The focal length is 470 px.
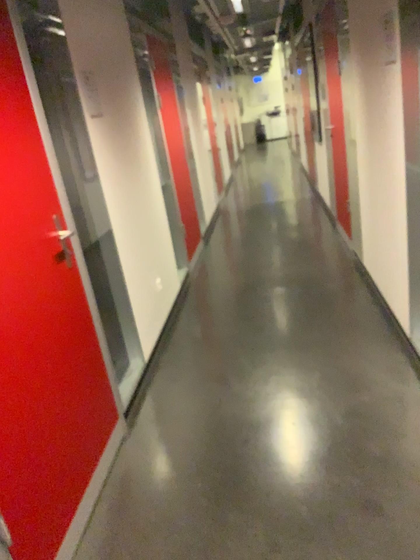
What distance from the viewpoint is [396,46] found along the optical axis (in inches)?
83.7

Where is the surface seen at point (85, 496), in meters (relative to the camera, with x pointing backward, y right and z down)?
(-1.86, -0.49, 0.88)

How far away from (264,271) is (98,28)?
2.30 metres

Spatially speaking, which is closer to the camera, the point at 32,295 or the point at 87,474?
the point at 32,295

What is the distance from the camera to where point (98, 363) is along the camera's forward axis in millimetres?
2199

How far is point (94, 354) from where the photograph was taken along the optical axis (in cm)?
215

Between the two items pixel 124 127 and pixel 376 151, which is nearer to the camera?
pixel 376 151

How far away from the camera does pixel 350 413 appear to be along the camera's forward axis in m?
2.19

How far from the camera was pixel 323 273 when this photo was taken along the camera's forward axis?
3.92 meters

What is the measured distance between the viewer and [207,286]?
4.06 metres

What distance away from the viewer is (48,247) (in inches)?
71.6

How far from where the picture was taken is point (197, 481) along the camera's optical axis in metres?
1.96

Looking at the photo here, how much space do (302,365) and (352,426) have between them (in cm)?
59

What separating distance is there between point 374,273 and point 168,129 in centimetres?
229

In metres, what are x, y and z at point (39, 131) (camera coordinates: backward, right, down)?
(-1.83, -0.66, -0.55)

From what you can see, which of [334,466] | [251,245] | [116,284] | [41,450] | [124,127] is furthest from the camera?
[251,245]

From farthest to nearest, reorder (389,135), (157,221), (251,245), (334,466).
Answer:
1. (251,245)
2. (157,221)
3. (389,135)
4. (334,466)

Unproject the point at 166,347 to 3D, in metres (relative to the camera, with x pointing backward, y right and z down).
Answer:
(-3.15, -0.29, 0.49)

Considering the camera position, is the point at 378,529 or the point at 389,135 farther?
the point at 389,135

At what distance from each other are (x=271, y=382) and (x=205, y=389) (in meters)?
0.36

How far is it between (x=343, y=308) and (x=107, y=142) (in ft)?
6.19

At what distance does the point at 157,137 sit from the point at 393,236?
2.20 m

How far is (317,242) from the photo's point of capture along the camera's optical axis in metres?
4.72
